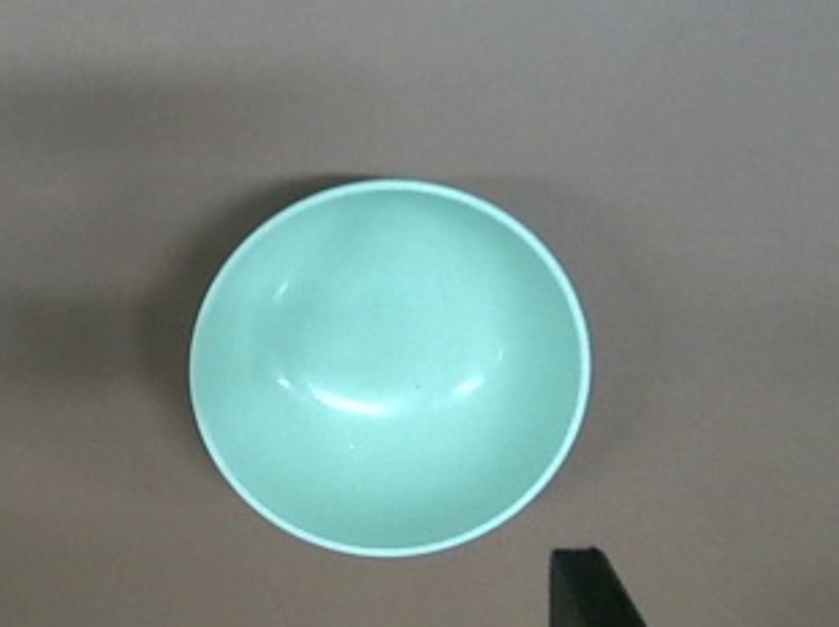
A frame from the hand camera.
Tell me how wide the green bowl at (x=389, y=343) is.
=> 134 mm
From this vantage point, how far off is the green bowl at (x=389, y=343)?
=> 396 mm
